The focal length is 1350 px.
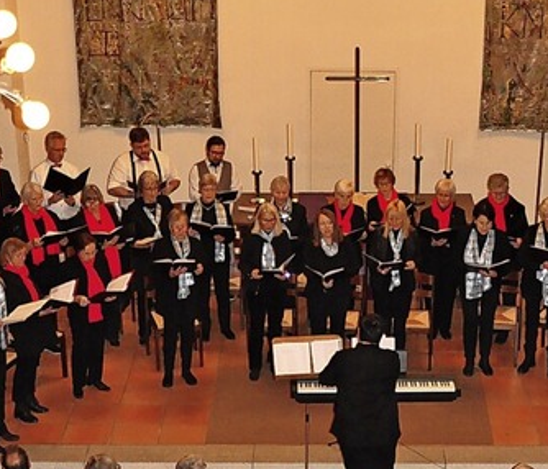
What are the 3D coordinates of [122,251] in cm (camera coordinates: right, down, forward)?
(-149, 17, 1341)

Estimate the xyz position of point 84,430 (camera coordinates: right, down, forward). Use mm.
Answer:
(-1628, 1690, 11776)

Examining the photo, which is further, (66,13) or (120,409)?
(66,13)

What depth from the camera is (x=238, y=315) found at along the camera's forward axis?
13.9 meters

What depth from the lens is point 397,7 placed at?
50.2 ft

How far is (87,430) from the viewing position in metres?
11.8

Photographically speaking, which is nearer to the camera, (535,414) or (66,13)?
(535,414)

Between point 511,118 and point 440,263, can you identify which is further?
point 511,118

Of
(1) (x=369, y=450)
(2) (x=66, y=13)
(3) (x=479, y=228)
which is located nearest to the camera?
(1) (x=369, y=450)

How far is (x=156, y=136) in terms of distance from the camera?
15.8 m

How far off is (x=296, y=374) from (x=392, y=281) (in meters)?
2.19

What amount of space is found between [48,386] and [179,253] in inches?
73.4

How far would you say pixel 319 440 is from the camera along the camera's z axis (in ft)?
37.7

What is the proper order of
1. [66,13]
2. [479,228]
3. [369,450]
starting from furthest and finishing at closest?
1. [66,13]
2. [479,228]
3. [369,450]

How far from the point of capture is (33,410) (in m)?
12.0

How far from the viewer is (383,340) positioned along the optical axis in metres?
10.4

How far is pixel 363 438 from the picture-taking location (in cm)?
997

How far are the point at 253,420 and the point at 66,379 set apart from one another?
1.96 meters

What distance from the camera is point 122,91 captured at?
15.6 m

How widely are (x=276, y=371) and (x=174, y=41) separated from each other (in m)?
6.07

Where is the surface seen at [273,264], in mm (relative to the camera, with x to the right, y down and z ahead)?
(-6, 269, 11958)

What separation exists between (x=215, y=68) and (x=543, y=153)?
3.93 m

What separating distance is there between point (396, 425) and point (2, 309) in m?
3.34
